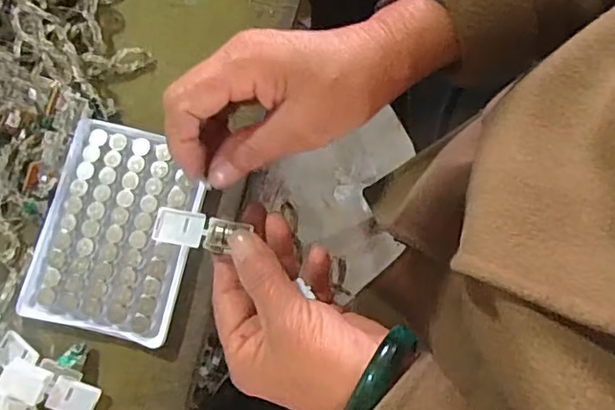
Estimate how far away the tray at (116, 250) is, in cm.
34.8
